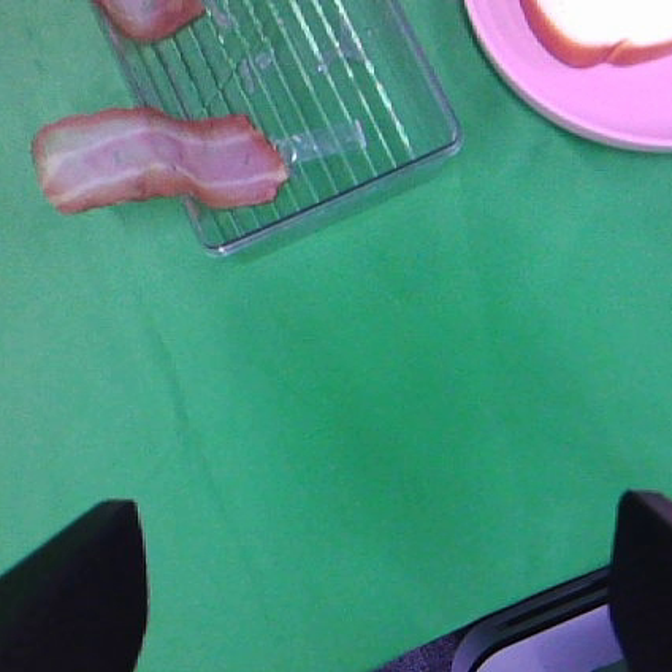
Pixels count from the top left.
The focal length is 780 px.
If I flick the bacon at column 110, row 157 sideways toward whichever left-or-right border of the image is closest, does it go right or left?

left

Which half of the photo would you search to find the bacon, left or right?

left

